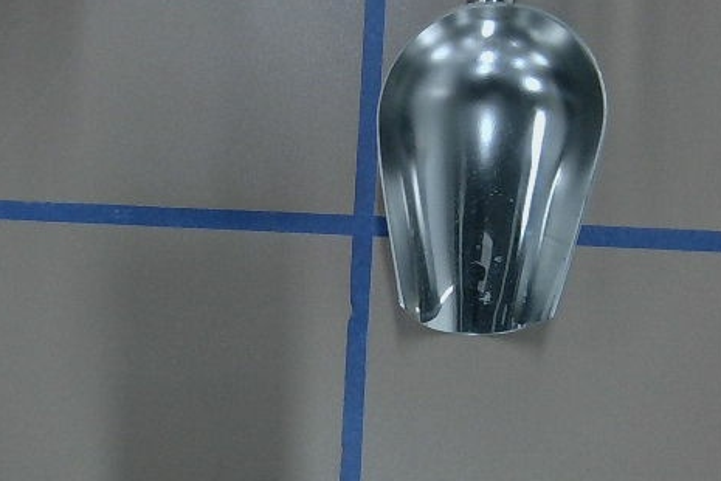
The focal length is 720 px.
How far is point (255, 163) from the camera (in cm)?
35.2
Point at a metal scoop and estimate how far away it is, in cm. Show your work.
Location: (490, 104)
Edge pixels: (380, 103), (603, 103)
Size in pixels = 603 - 380 = 223 px
Actual size ≈ 9.3 cm
Distance from the camera = focal length * actual size / size in pixels = 720 * 9.3 / 223 = 30.0 cm
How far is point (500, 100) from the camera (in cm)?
30.0
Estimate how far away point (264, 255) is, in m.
0.350
